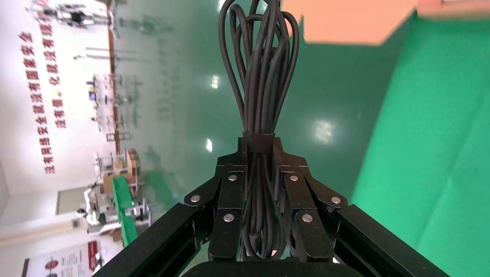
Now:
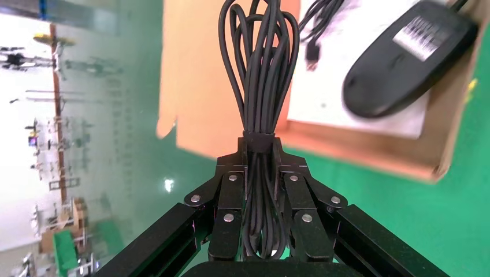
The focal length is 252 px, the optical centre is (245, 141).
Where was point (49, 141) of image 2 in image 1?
[106, 96]
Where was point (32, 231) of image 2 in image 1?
[95, 174]
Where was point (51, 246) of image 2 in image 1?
[110, 188]
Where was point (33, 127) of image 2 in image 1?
[93, 83]
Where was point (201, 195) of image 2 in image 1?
on the gripper
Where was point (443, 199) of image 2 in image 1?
out of view
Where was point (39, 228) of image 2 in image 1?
[100, 172]
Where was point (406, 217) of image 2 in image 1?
out of view
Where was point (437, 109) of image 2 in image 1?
out of view
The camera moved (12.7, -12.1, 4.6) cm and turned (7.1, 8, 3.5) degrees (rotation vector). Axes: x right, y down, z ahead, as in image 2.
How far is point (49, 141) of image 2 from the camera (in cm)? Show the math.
Same point in image 1: (106, 96)
Lens distortion: small
With the camera's turn undone = (106, 96) rotated by (-7.1, -8, -3.5) degrees = (56, 135)
Disparity in x = 56 - 49 = 7 px, too small to triangulate
Depth ~ 522.5 cm
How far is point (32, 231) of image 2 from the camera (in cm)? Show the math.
Same point in image 1: (95, 174)
Lens distortion: small
With the camera's turn undone = (95, 174) rotated by (-7.1, -8, -3.5) degrees = (41, 223)
Disparity in x = 41 - 32 = 9 px, too small to triangulate
Depth ~ 529.8 cm
